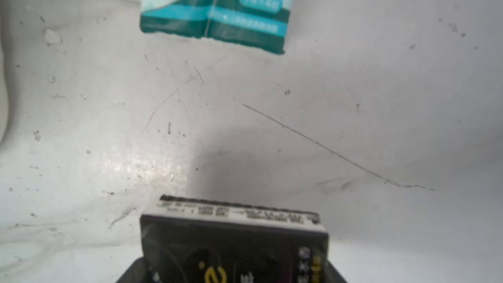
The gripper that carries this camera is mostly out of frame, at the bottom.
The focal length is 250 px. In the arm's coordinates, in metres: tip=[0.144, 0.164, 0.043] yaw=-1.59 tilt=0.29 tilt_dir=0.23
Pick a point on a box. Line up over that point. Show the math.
Box: at (237, 262)
Where the gripper would land: (234, 271)
Gap right in the picture ≈ 0.003 m
Gap up in the picture ≈ 0.016 m
Picture right, in the arm's axes = (cos(yaw), sin(yaw)) = (cos(-1.59), sin(-1.59)) = (-0.019, -1.000)
Picture up, in the arm's axes = (-sin(yaw), cos(yaw)) = (1.000, -0.019)
Move = gap right × picture right + gap up × picture up = 0.003 × (-0.019, -1.000) + 0.016 × (1.000, -0.019) = (0.016, -0.003) m
Goal = tip + move = (0.144, 0.164) + (0.016, -0.003) = (0.160, 0.161) m
Length of the move = √(0.016² + (-0.003)²) = 0.016 m
Lined up to begin with (within 0.02 m)? 0.016 < 0.02, so yes
